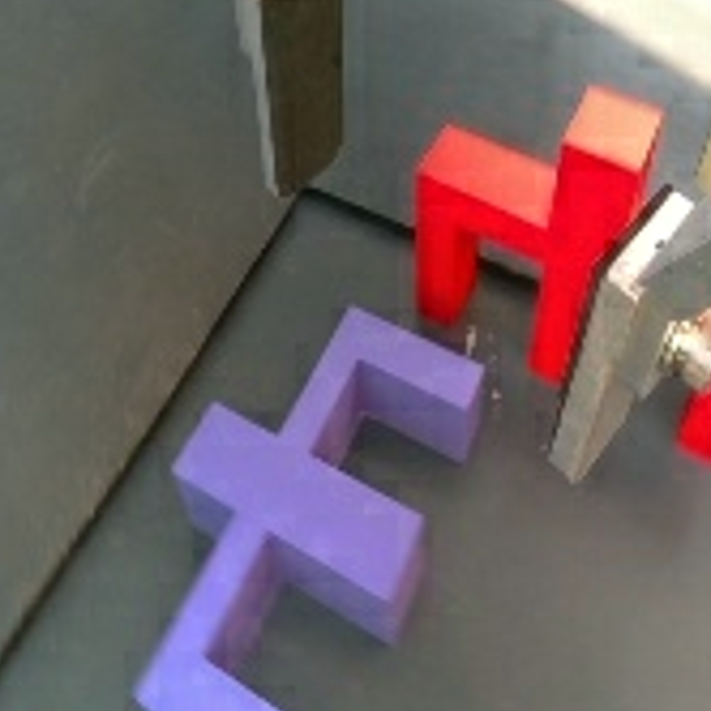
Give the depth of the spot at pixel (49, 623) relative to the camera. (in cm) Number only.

27.7

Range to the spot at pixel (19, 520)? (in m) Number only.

0.274

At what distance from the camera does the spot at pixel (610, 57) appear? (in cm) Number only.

33.0

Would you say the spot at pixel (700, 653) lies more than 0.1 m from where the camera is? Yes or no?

Yes.

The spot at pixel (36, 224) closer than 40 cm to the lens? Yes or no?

Yes.

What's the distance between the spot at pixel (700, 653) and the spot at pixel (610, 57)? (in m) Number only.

0.212

